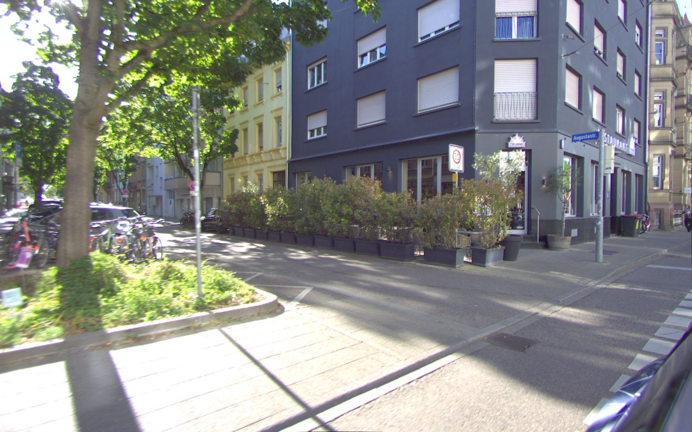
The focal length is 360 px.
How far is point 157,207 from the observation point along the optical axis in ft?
148

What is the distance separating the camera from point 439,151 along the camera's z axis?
1367 cm

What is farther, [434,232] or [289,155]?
[289,155]

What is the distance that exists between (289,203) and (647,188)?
884 inches

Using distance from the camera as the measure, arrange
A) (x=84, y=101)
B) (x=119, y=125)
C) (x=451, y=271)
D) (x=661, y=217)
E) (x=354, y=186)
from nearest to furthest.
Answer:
(x=84, y=101), (x=451, y=271), (x=354, y=186), (x=119, y=125), (x=661, y=217)

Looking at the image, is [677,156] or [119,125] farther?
[677,156]

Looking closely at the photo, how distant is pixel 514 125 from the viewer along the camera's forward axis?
488 inches

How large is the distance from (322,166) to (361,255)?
9.43 meters

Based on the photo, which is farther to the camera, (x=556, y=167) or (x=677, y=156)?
(x=677, y=156)

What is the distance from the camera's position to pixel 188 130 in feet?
66.5

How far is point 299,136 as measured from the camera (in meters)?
21.0

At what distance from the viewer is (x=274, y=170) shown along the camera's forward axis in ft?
77.7

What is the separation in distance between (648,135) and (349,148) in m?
19.4

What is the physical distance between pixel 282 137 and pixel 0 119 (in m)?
17.8

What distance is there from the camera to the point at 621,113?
1861cm

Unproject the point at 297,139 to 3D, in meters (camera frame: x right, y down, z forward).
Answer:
(-2.63, -4.15, 21.19)

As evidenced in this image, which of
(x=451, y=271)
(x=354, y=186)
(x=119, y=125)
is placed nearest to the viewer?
(x=451, y=271)

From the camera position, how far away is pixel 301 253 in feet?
36.9

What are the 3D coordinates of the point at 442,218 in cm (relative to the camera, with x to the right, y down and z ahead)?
(253, 16, 893)

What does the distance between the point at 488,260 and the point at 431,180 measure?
1139cm

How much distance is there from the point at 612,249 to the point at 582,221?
2.27m

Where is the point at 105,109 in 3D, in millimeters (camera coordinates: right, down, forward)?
(-3922, -1629, 5937)

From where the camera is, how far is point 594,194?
637 inches
